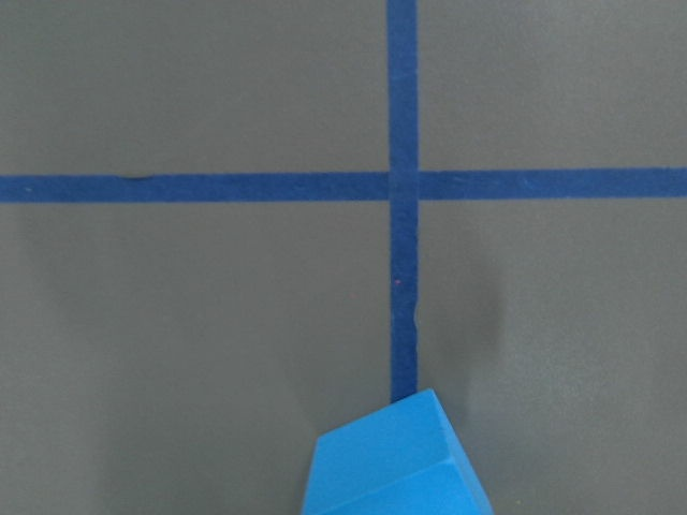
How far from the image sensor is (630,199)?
16.9 cm

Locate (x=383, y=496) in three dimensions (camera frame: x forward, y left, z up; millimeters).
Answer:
(137, -11, -67)

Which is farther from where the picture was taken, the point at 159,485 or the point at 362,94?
the point at 159,485

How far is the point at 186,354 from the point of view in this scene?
7.41 inches

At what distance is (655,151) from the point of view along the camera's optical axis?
0.544 feet

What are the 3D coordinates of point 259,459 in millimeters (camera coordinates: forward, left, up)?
(193, 33, -80)

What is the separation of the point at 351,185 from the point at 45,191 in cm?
11.2

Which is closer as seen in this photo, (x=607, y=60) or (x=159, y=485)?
(x=607, y=60)

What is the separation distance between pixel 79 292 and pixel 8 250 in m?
0.031

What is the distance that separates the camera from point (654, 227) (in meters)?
0.170

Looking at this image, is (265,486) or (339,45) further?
(265,486)

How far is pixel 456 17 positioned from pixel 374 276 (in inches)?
3.59

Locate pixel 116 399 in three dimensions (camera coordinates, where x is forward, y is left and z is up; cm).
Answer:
(19.3, 8.9, -5.6)

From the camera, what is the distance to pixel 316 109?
0.560 feet

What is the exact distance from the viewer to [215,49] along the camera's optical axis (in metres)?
0.169

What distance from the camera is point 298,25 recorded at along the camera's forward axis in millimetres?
166

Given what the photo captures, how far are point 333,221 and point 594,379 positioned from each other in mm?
111

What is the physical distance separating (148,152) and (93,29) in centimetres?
4.5

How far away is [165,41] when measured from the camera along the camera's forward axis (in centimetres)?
17.0

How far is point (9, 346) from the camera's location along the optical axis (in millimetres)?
192

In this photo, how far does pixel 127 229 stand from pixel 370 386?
107 millimetres
